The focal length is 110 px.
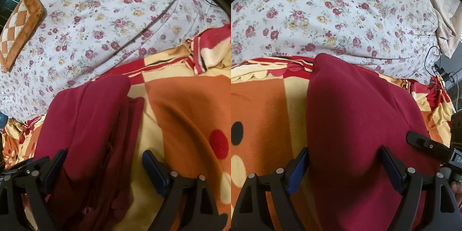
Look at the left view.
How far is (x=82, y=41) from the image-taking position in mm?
240

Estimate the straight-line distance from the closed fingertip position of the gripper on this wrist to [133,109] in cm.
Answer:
6.6

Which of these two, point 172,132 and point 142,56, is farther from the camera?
point 142,56

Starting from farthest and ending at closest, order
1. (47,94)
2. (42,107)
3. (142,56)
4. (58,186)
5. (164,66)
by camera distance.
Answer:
(42,107)
(47,94)
(142,56)
(164,66)
(58,186)

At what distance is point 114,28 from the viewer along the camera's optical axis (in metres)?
0.21

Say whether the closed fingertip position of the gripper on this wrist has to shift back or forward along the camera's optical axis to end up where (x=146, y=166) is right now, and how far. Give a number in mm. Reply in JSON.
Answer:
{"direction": "back", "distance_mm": 29}

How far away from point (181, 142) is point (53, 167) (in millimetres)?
126

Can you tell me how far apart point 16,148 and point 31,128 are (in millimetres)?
203

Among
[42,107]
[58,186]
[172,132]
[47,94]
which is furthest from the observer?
[42,107]

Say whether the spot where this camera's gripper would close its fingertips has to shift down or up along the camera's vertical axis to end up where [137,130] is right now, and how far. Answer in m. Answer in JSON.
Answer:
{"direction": "up", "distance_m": 0.025}

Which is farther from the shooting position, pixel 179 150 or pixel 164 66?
pixel 164 66

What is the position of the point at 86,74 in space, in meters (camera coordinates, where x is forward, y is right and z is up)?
(0.289, -0.082, 0.119)

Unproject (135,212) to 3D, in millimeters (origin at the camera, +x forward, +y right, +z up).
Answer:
(79, 25, -100)

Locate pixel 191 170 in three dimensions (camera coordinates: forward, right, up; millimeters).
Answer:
(76, 75, -50)

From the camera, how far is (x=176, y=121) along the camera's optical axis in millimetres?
114

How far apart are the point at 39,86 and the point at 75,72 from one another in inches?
7.51

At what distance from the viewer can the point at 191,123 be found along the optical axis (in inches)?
4.01

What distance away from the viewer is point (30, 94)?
14.71 inches

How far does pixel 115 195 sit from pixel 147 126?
90mm

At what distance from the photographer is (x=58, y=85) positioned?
1.046 ft

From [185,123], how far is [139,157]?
6.7 cm

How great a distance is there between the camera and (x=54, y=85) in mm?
322

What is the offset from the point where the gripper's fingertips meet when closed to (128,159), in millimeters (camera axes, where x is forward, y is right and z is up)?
(-12, 28, -5)

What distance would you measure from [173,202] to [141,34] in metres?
0.29

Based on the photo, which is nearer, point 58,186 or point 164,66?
point 58,186

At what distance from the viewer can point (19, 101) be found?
1.412ft

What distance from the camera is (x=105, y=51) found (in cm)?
23.6
